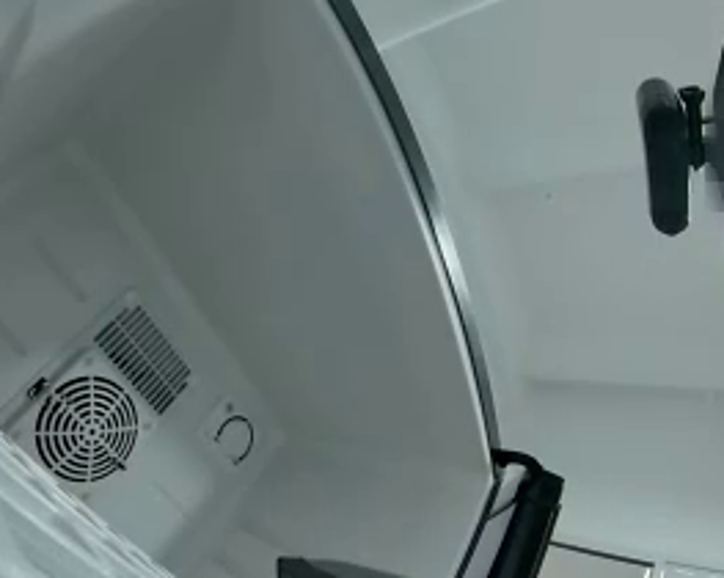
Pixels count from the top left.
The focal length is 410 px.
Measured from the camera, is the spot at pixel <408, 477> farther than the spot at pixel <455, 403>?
Yep.
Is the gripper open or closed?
Can't tell from this view
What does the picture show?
A tilted view of a white, box-like interior with a round fan vent and a slotted grille, a curved metallic-edged panel, and some black parts at the right and bottom.
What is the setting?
Inside a white appliance or enclosure
